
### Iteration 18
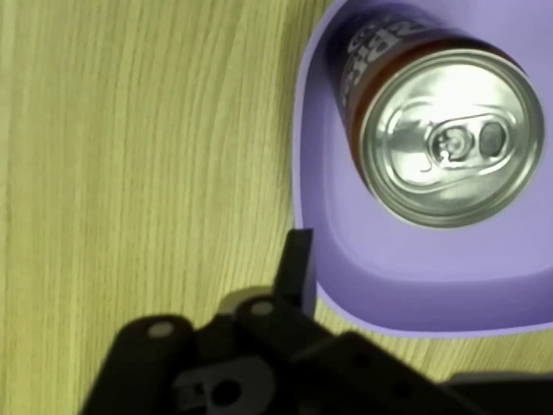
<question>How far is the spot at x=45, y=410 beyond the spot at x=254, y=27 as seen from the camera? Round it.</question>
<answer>9cm.</answer>
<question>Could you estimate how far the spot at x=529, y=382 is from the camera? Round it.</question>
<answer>9cm.</answer>
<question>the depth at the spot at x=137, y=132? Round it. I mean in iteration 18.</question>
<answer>27cm.</answer>

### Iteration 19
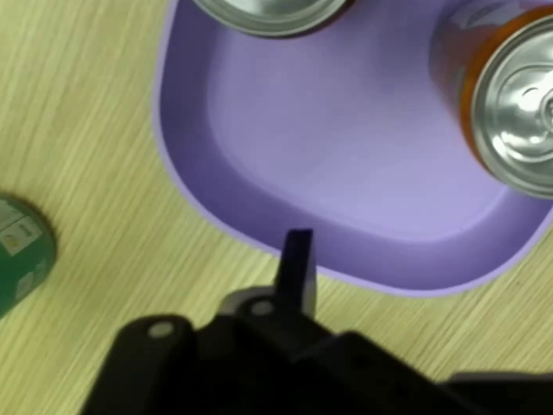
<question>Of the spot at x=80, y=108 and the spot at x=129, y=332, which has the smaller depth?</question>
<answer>The spot at x=129, y=332.</answer>
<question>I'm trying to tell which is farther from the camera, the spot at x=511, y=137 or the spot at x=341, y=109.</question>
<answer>The spot at x=341, y=109.</answer>
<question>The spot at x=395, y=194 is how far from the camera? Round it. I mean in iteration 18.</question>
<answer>16cm.</answer>
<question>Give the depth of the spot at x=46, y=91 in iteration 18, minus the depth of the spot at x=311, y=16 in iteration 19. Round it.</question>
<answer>11cm.</answer>

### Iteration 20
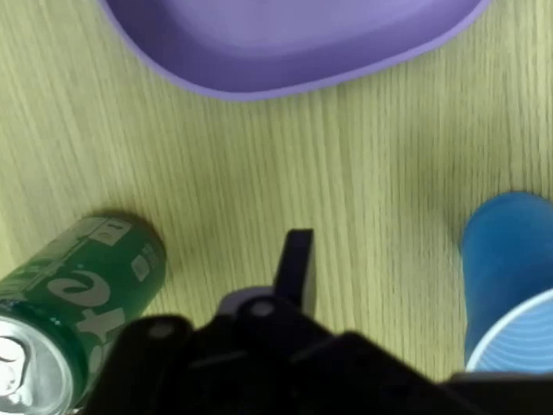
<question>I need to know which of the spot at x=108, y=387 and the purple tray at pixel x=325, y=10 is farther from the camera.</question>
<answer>The purple tray at pixel x=325, y=10.</answer>
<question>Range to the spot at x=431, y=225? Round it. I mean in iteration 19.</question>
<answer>28cm.</answer>
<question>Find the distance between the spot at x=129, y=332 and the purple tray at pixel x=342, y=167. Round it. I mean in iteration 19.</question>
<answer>18cm.</answer>
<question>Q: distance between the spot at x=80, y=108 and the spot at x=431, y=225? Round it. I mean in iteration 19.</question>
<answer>18cm.</answer>
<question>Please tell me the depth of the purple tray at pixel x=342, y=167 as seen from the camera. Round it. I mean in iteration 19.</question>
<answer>28cm.</answer>
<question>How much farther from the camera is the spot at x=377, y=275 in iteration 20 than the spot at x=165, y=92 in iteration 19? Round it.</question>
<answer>6cm.</answer>
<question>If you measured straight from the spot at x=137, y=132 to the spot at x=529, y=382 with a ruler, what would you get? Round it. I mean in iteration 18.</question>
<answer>22cm.</answer>
